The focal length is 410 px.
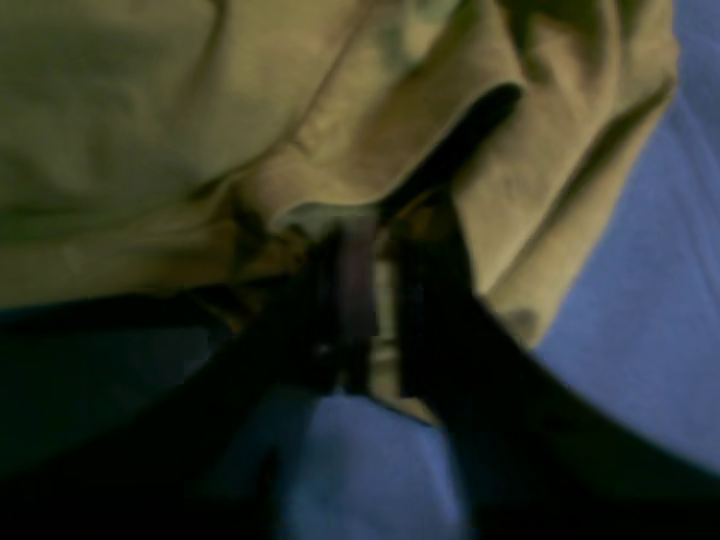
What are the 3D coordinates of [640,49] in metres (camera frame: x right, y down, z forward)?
(0.078, -0.062, 0.111)

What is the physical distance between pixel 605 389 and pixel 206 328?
0.454 ft

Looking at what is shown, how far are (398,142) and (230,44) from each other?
0.048 metres

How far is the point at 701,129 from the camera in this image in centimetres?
16.3

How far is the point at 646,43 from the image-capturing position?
0.111m

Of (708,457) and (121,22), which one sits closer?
(121,22)

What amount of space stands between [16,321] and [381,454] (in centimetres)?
12.9

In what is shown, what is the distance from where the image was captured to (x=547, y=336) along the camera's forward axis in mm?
147

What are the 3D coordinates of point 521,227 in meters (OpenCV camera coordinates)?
(0.041, -0.011, 0.103)

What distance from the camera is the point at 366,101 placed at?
0.367ft

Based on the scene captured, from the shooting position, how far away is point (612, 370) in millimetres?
144

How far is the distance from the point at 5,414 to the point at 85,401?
0.082 ft

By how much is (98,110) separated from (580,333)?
16.4 centimetres

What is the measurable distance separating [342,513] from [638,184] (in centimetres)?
16.5

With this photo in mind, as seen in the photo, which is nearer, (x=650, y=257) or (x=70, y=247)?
(x=70, y=247)

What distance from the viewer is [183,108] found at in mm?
106

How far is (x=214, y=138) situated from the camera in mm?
108

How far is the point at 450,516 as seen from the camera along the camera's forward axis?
0.135 m

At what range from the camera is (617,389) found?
0.143 metres

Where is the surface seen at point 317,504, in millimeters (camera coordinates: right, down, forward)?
(-14, 77, 135)

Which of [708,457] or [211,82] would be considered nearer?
[211,82]
